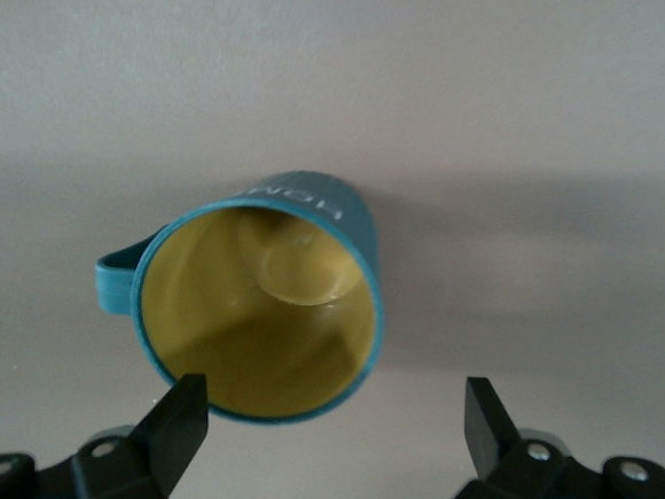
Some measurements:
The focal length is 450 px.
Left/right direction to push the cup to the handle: left.
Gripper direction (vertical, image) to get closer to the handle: up.
